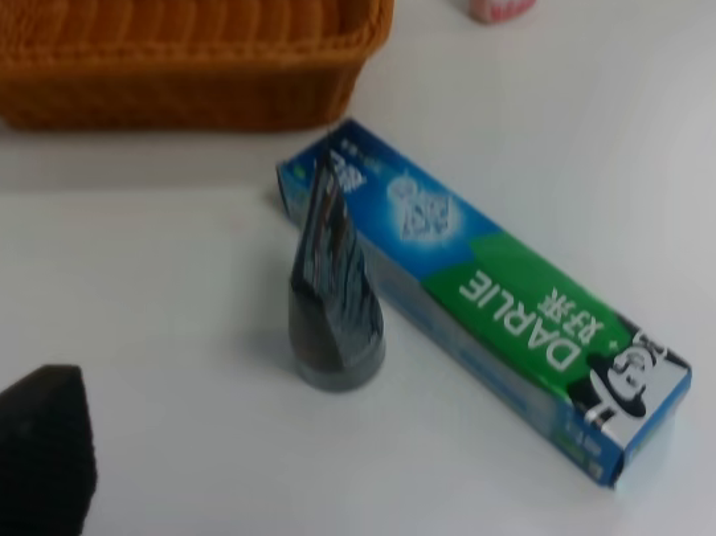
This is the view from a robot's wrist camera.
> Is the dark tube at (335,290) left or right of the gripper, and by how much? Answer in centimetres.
It's 2.5 centimetres left.
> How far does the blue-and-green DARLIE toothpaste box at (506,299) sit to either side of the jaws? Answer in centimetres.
Just about 5.5 centimetres right.
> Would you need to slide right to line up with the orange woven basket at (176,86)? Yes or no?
no
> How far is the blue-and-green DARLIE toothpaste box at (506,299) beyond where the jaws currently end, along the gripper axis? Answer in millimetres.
249 millimetres forward.
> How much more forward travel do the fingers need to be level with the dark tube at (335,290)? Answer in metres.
Around 0.209 metres forward.
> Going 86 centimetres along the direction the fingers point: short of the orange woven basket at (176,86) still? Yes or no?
no
